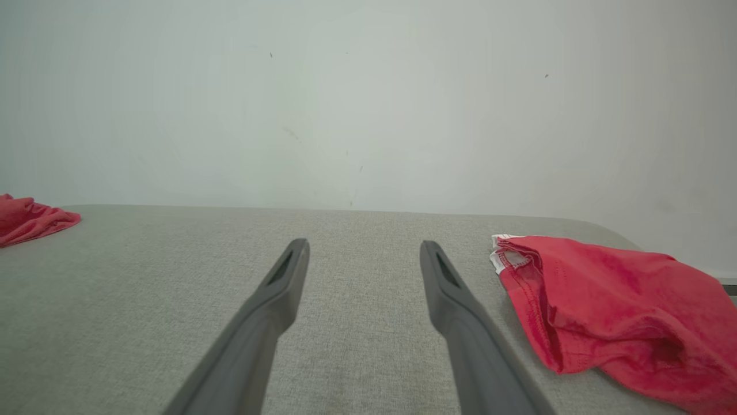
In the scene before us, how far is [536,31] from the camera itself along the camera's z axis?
52.2cm

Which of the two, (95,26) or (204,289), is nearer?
(204,289)

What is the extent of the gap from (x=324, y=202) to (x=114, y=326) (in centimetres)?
52.2

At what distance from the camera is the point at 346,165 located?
674mm

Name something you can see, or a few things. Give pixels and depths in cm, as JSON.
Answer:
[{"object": "red garment", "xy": [616, 311], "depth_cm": 19.5}]

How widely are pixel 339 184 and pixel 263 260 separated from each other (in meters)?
0.412

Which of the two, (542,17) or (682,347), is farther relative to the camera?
(542,17)

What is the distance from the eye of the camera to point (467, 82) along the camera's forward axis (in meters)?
0.571

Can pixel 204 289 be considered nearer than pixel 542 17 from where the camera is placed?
Yes

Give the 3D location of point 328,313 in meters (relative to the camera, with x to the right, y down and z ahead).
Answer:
(-0.033, 0.088, 0.237)

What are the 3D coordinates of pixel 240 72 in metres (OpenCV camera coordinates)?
(-0.276, -0.292, 0.608)

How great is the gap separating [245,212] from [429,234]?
279 millimetres

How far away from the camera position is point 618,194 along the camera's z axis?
63.6 cm

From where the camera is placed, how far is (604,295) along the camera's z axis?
0.661 feet

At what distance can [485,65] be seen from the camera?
0.555 meters

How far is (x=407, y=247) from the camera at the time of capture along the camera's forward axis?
0.332 meters

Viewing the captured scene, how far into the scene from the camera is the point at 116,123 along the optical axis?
0.690 m

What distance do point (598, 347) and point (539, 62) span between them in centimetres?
55.0
